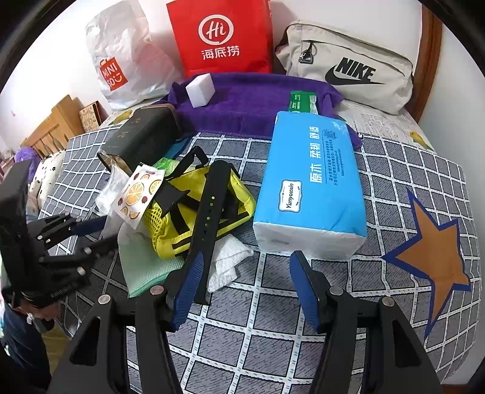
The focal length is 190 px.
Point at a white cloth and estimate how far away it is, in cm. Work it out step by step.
Position in the image: (227, 263)
Edge pixels: (206, 287), (240, 240)
Size in the image = √((240 - 206)² + (287 - 240)²) = 58 px
True size ≈ 5.2 cm
Depth = focal length · true size / size in the image = 190 · 5.2 / 58 = 17.0 cm
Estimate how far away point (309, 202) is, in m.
0.131
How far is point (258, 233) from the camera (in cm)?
14.3
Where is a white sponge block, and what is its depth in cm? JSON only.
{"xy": [199, 89], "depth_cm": 29.4}
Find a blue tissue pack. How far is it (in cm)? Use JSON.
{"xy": [309, 181], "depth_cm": 13.9}
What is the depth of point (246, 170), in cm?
23.2
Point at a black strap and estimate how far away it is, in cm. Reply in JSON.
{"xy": [209, 212], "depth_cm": 16.2}
